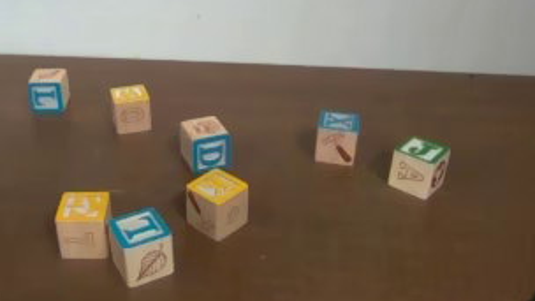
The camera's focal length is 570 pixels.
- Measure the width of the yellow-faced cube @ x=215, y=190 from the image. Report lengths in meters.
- 0.039 metres.
